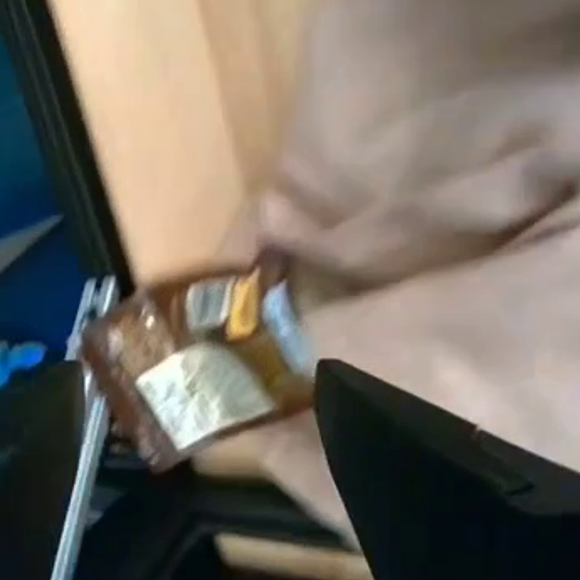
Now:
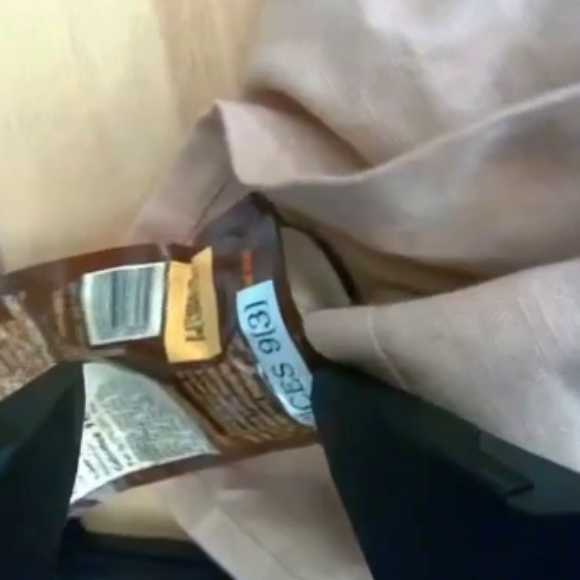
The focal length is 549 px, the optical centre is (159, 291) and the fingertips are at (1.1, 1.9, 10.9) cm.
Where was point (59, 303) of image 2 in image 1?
[174, 305]
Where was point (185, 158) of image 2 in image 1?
[249, 214]
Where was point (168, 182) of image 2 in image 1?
[239, 227]
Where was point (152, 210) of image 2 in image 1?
[227, 247]
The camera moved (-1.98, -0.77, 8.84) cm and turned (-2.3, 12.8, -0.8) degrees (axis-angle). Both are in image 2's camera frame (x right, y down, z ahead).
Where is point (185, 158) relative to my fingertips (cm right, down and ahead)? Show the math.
Same point in image 1: (249, 214)
Lens distortion: small
Without the rotation = (249, 214) rotated by (2.3, -12.8, 0.8) degrees = (127, 193)
Parallax in x = 127 − 185 = -58 px
Pixels from centre = 127 − 159 = -32 px
Depth = (focal length × move right − pixels from centre × move ahead) / parallax = (549 × (-1.98) − (-32) × 8.84) / (-58) = (-1087.02 − (-282.88)) / (-58) = -804.14 / (-58) = 13.9 cm
Right of the camera = (x − centre x) × depth / focal length = (185 − 159) × 13.9 / 549 = 0.7 cm
Down from the camera = (y − centre y) × depth / focal length = (158 − 291) × 13.9 / 549 = -3.4 cm
Offset = (right, down, depth) − fingertips = (0.7, -3.4, 13.9) − (1.1, 1.9, 10.9) = (-0.4, -5.3, 3.0) cm
If I closed now, would that point be between the fingertips? no
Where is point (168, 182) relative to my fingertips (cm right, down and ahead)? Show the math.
Same point in image 1: (239, 227)
Lens distortion: small
Without the rotation = (239, 227) rotated by (2.3, -12.8, 0.8) degrees = (117, 205)
Parallax in x = 117 − 168 = -51 px
Pixels from centre = 117 − 159 = -42 px
Depth = (focal length × move right − pixels from centre × move ahead) / parallax = (549 × (-1.98) − (-42) × 8.84) / (-51) = (-1087.02 − (-371.28)) / (-51) = -715.74 / (-51) = 14.0 cm
Right of the camera = (x − centre x) × depth / focal length = (168 − 159) × 14.0 / 549 = 0.2 cm
Down from the camera = (y − centre y) × depth / focal length = (182 − 291) × 14.0 / 549 = -2.8 cm
Offset = (right, down, depth) − fingertips = (0.2, -2.8, 14.0) − (1.1, 1.9, 10.9) = (-0.9, -4.7, 3.1) cm
If I closed now, would that point be between the fingertips? no
